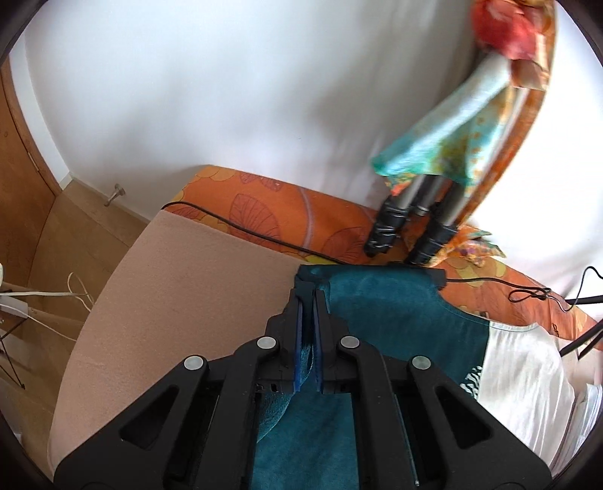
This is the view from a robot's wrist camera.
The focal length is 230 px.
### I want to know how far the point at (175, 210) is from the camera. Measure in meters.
0.264m

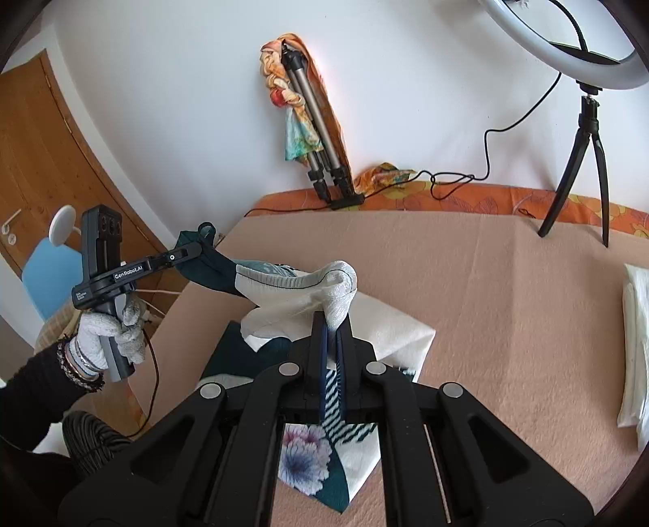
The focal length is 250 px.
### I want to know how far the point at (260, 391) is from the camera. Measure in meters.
0.066m

